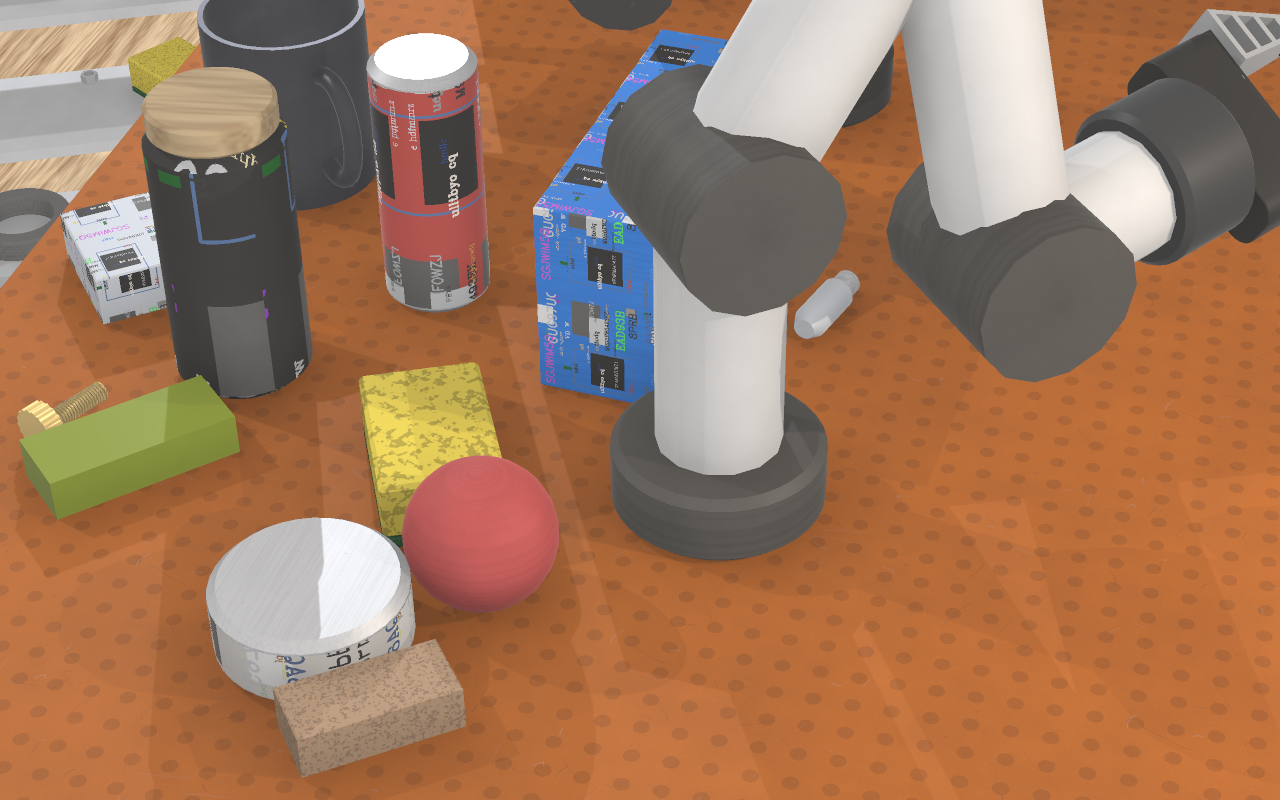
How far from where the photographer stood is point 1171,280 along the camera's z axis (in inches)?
47.87

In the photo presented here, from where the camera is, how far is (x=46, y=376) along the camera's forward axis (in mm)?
1160

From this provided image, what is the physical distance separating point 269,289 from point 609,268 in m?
0.159

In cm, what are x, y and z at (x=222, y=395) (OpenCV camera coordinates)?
(-19.9, -0.2, 113.6)

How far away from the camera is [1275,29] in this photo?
1084mm

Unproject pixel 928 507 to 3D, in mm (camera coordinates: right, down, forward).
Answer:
(130, 49, 1074)

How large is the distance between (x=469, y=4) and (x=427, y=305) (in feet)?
1.091

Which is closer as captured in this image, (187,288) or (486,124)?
(187,288)

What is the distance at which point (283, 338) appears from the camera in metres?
1.128

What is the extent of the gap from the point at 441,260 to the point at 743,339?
233 millimetres

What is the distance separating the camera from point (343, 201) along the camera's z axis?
1.284m

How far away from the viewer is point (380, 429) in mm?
1068

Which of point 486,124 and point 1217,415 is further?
point 486,124

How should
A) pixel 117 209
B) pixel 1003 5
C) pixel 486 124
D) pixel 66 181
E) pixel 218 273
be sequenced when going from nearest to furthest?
pixel 1003 5
pixel 218 273
pixel 117 209
pixel 486 124
pixel 66 181

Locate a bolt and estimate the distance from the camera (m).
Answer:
(61, 413), 1.111 m

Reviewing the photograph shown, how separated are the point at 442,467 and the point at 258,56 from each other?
31.8 centimetres

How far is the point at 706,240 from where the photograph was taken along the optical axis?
94.2 centimetres

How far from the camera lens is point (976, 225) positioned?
0.973 meters

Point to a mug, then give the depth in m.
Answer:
(304, 83), 1.232 m
